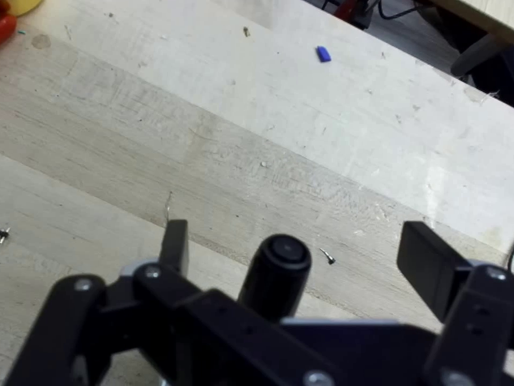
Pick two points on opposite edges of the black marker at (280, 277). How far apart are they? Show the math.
Real span ≈ 2.0 cm
Edges: (249, 266), (305, 287)
Apparent span = √((305 − 249)² + (287 − 266)²) = 60 px
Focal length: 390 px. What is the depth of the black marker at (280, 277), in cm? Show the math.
Depth = focal length × real span / apparent span = 390 × 2.0 / 60 = 13.0 cm
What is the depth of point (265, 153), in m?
0.287
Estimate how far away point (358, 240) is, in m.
0.282
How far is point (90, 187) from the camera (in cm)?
25.6
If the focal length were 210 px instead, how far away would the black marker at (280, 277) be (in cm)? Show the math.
Depth = focal length × real span / apparent span = 210 × 2.0 / 60 = 7.0 cm
